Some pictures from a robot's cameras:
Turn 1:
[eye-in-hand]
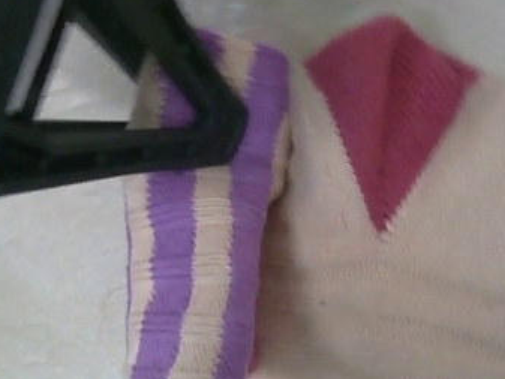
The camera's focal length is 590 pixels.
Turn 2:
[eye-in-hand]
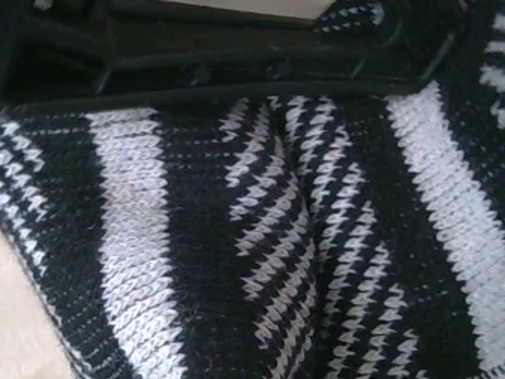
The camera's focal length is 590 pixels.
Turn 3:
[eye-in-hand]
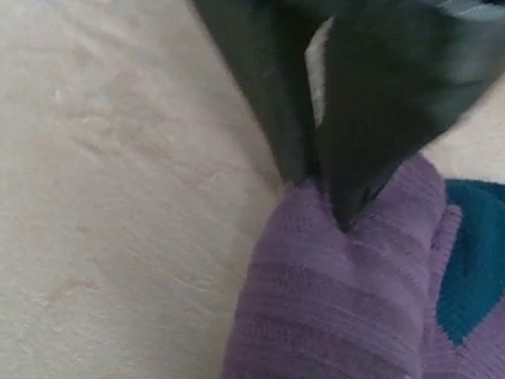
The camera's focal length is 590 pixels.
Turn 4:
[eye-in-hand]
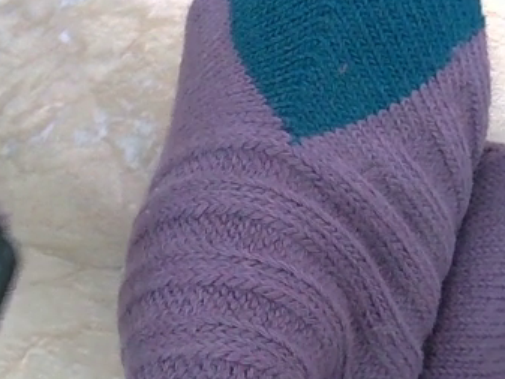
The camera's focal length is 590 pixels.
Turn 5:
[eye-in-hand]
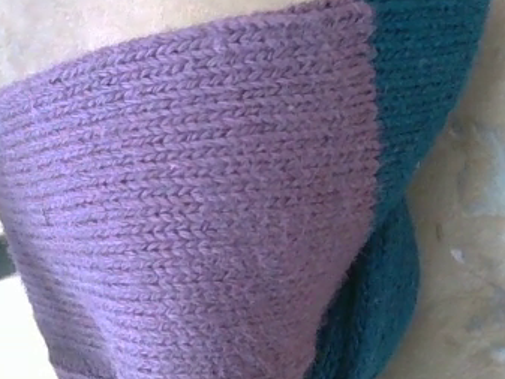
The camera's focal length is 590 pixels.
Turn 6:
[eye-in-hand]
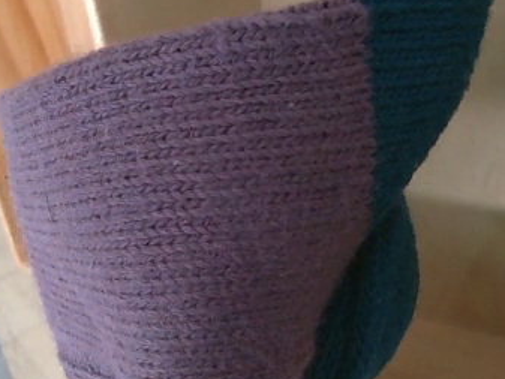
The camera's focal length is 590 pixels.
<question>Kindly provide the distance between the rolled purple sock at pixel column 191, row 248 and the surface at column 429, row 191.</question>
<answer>85 mm or so.</answer>
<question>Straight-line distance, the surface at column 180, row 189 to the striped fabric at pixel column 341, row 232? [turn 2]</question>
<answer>Roughly 29 mm in a straight line.</answer>
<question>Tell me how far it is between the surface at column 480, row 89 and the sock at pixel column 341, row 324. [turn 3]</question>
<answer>Just about 64 mm.</answer>
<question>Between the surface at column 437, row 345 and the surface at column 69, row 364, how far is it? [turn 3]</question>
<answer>I'd say 90 mm.</answer>
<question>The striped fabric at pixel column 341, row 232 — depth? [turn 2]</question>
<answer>About 102 mm from the camera.</answer>
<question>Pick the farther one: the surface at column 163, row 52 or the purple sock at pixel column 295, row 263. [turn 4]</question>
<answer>The surface at column 163, row 52 is further.</answer>
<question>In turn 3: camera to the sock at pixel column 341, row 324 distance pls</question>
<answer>119 mm, roughly.</answer>
